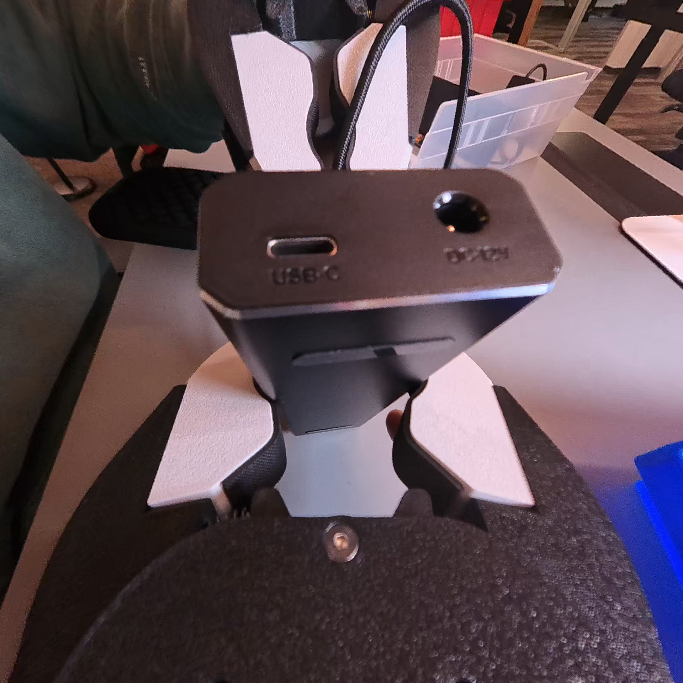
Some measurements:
Operator: What is the depth value of the spot at 621,350? Roughly is fine.
Robot: approx. 9 inches
Operator: What is the depth value of the spot at 331,155? Roughly is fine.
Robot: approx. 6 inches
Operator: What is the depth value of the spot at 431,437? Roughly is fine.
Robot: approx. 3 inches
Operator: What is the depth value of the spot at 267,88? Roughly is fine.
Robot: approx. 4 inches
Operator: What is the depth value of the spot at 65,190? Roughly is fine.
Robot: approx. 64 inches
Operator: What is the depth value of the spot at 424,86? Roughly is fine.
Robot: approx. 4 inches
Operator: What's the depth of the spot at 550,406 in this frame? Roughly is fine.
Robot: approx. 8 inches
